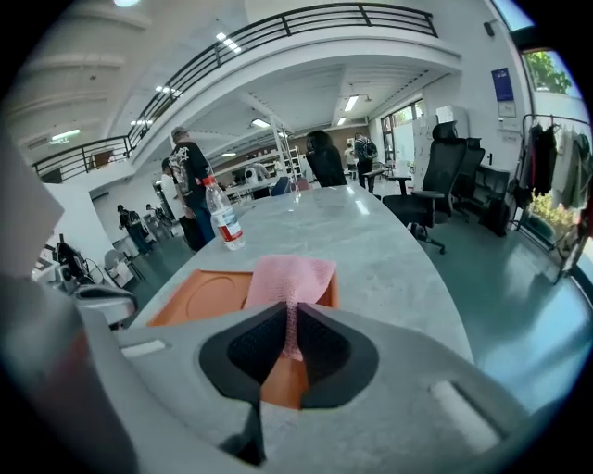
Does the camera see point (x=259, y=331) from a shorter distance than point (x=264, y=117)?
Yes
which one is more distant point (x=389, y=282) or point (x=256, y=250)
Point (x=256, y=250)
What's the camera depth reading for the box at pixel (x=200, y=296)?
17.8 cm
